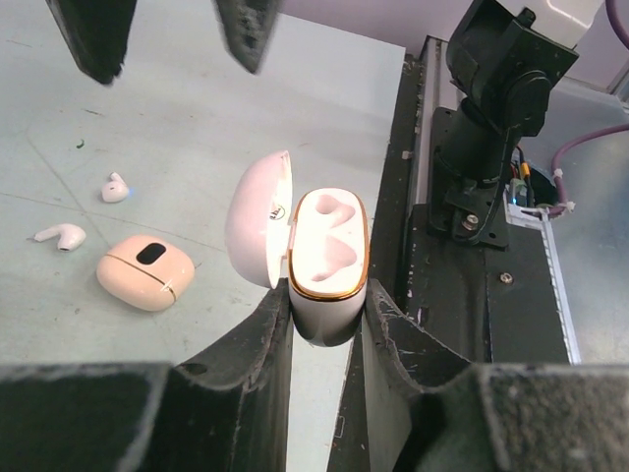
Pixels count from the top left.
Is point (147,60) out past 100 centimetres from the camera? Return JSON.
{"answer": false}
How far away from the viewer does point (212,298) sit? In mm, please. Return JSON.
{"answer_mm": 282}
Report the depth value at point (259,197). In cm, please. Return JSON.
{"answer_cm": 11.5}
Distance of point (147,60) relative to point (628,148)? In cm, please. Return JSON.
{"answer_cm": 57.3}
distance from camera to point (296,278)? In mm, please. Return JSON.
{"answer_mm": 111}
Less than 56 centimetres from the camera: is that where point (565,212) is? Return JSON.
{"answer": true}
